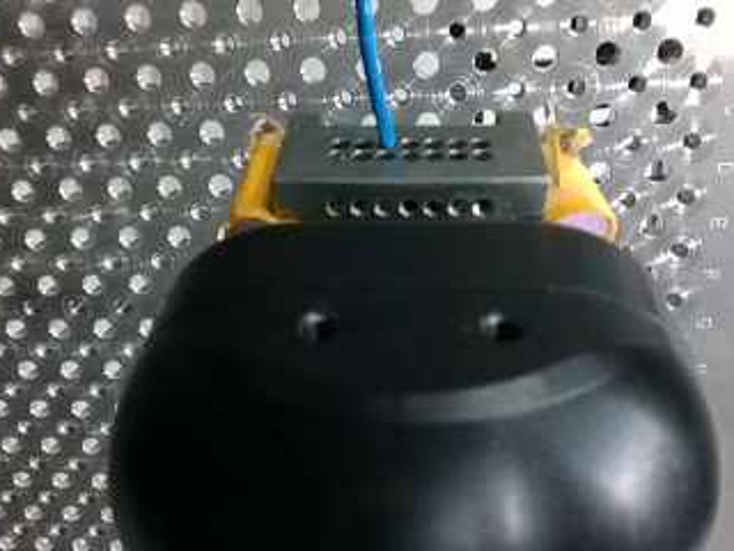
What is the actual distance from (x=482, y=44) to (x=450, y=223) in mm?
164

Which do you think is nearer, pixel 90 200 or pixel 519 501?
pixel 519 501

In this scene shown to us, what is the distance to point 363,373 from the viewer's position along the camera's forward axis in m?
0.07

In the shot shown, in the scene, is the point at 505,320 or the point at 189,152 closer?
the point at 505,320

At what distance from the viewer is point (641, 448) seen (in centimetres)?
7.2

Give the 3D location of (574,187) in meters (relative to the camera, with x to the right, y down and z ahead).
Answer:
(0.039, -0.016, 0.127)

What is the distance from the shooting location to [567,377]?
72 millimetres

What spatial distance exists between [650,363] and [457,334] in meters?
0.02

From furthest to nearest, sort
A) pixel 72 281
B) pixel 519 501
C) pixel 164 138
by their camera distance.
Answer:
1. pixel 72 281
2. pixel 164 138
3. pixel 519 501

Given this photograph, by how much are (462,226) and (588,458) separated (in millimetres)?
36

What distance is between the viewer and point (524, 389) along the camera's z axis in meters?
0.07

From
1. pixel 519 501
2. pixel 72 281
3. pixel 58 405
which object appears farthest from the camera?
pixel 58 405

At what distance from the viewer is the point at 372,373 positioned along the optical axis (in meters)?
0.07

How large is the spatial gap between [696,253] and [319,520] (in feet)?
0.75

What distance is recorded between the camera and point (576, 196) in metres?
0.12

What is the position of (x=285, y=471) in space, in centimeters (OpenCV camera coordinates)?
(-0.8, 2.0, 6.8)

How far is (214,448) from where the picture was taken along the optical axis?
0.07m

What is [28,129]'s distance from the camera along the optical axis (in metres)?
0.27

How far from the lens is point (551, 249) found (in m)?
0.09

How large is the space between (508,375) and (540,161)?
0.06 meters

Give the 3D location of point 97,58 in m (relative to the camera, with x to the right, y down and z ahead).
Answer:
(-0.099, -0.080, 0.259)

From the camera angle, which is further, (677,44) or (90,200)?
(90,200)
